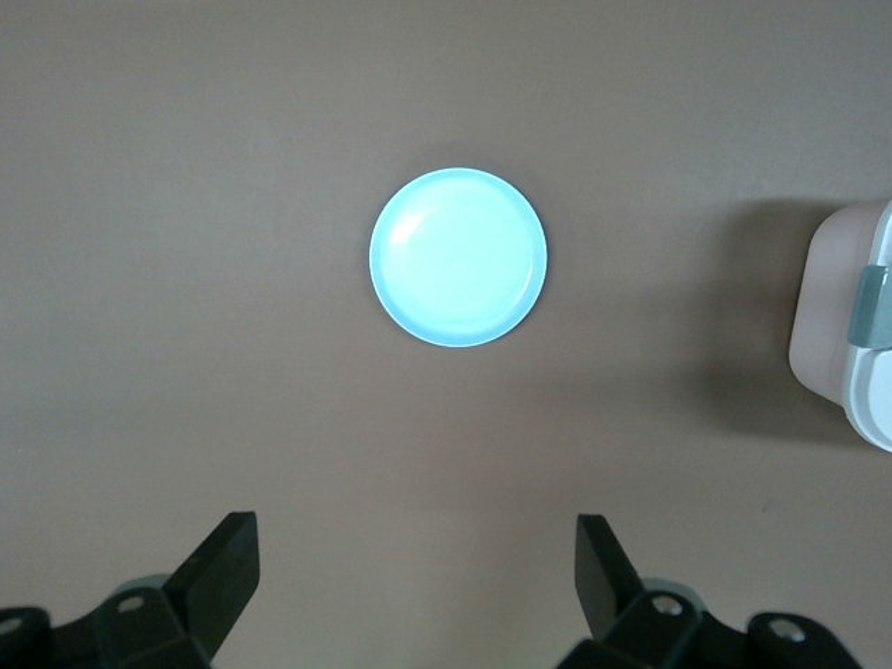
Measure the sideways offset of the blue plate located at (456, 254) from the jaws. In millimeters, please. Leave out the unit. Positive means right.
16

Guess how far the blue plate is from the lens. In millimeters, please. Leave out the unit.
575

